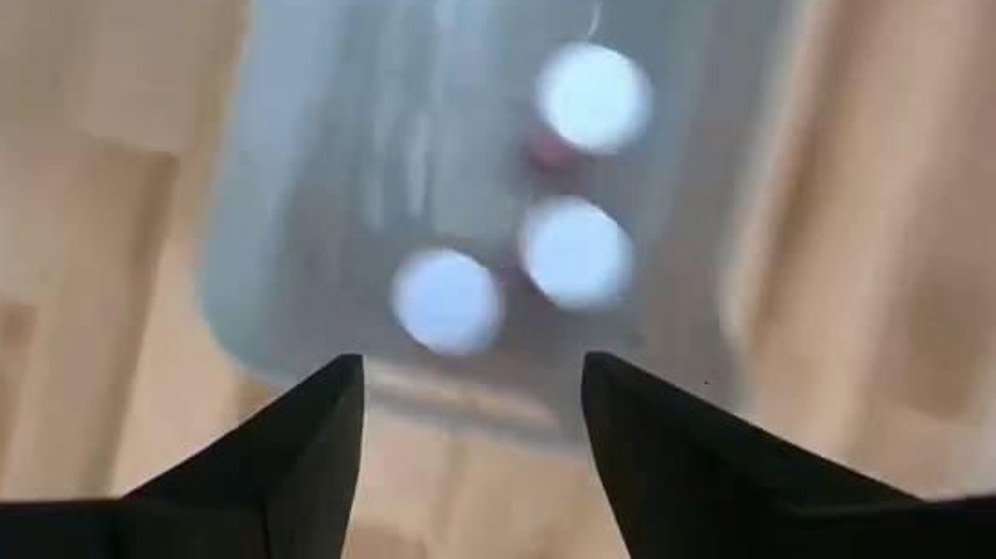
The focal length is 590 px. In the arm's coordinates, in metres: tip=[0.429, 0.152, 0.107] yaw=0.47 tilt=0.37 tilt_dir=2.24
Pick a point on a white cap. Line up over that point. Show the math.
White cap: at (447, 295)
Spot straight below the gripper: (481, 343)
Offset right in the picture ≈ -0.009 m
Offset up in the picture ≈ 0.013 m
Picture right, in the arm's axes = (cos(yaw), sin(yaw)) = (cos(0.47), sin(0.47)) = (0.892, 0.453)
Picture up, in the arm's axes = (-sin(yaw), cos(yaw)) = (-0.453, 0.892)
Move = offset right * picture right + offset up * picture up = -0.009 * (0.892, 0.453) + 0.013 * (-0.453, 0.892) = (-0.014, 0.008) m
Goal = tip + move = (0.429, 0.152) + (-0.014, 0.008) = (0.415, 0.160) m
Distance to move = sqrt((-0.014)^2 + 0.008^2) = 0.016 m
Already lined up (within 0.02 m)? 0.016 < 0.02, so yes
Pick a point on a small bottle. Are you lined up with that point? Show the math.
Small bottle: at (592, 90)
Spot straight below the gripper: (481, 343)
Offset right in the picture ≈ 0.028 m
Offset up in the picture ≈ 0.066 m
Picture right, in the arm's axes = (cos(yaw), sin(yaw)) = (cos(0.47), sin(0.47)) = (0.892, 0.453)
Picture up, in the arm's axes = (-sin(yaw), cos(yaw)) = (-0.453, 0.892)
Move = offset right * picture right + offset up * picture up = 0.028 * (0.892, 0.453) + 0.066 * (-0.453, 0.892) = (-0.005, 0.072) m
Goal = tip + move = (0.429, 0.152) + (-0.005, 0.072) = (0.424, 0.224) m
Distance to move = sqrt((-0.005)^2 + 0.072^2) = 0.072 m
Lined up (within 0.02 m)? 0.072 >= 0.02, so no
